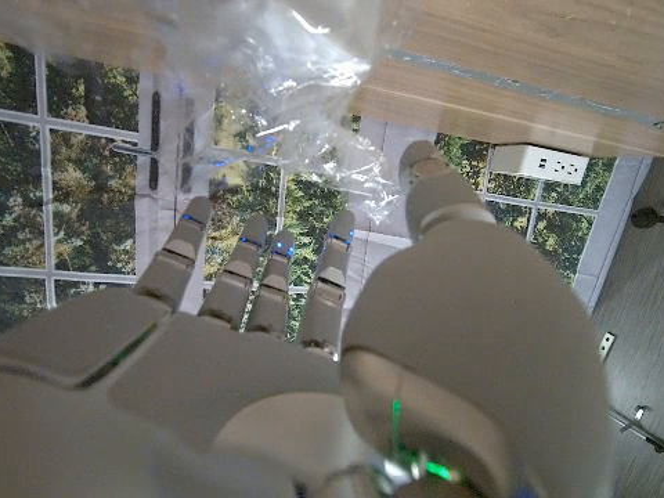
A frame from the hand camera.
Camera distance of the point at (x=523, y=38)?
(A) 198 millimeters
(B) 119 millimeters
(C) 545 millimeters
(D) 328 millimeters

(A)

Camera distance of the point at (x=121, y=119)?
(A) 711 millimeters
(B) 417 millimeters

(B)

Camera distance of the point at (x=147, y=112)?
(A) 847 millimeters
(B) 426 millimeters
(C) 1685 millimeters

(B)

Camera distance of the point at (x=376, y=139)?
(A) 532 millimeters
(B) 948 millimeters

(A)

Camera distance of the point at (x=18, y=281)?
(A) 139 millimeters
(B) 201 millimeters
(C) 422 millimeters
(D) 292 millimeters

(C)

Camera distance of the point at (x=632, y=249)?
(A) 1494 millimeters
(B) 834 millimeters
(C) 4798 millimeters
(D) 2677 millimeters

(A)

